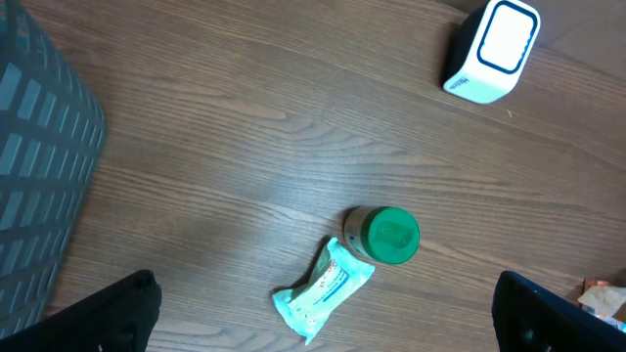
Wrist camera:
what depth is the dark ribbed bin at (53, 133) at
Use a full sentence. Answer: From where the picture was taken, the dark ribbed bin is about 25.2 centimeters away.
